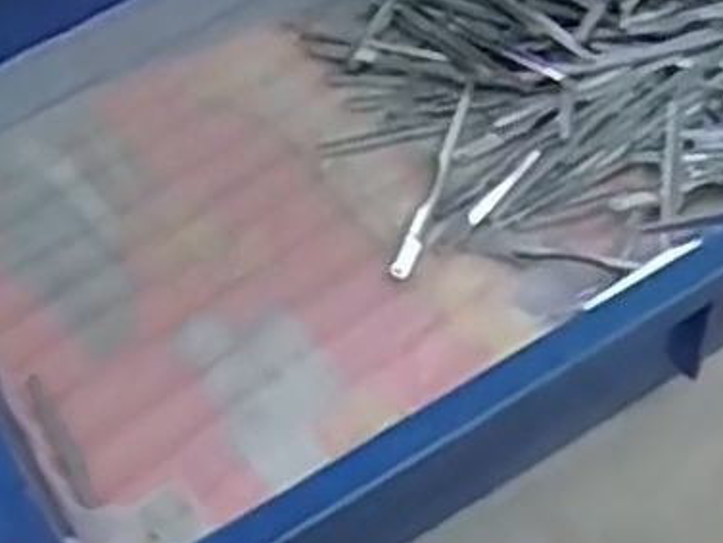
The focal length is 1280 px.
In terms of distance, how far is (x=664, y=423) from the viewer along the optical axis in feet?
1.40

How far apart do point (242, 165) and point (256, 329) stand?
0.08m

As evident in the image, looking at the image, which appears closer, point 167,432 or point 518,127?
point 167,432

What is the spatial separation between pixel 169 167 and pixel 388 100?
9.2 centimetres

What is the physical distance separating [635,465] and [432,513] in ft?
0.24

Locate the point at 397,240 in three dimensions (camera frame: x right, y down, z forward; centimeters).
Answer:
(1.4, -1.2, 48.4)

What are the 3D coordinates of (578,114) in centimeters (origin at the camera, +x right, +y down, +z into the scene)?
(8.5, -6.2, 49.5)

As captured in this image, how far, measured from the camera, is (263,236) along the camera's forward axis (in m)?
0.49

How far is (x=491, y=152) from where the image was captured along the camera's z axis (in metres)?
0.50

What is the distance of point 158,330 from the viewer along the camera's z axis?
1.532 ft

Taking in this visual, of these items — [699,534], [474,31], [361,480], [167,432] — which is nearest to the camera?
[361,480]

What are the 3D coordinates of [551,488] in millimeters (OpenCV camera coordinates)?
(62, 71, 416)

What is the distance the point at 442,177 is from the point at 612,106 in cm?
7.4

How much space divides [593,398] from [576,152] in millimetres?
125

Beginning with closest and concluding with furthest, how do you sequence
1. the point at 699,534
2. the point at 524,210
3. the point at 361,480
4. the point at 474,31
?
the point at 361,480 → the point at 699,534 → the point at 524,210 → the point at 474,31

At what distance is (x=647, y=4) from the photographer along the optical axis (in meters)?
0.52

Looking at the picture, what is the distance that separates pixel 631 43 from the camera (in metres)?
0.51

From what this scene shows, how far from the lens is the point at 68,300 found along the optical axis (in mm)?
484

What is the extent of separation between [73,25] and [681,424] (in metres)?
0.29

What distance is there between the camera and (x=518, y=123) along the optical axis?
1.662ft

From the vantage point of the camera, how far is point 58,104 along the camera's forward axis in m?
0.54

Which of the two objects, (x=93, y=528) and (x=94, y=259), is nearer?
(x=93, y=528)
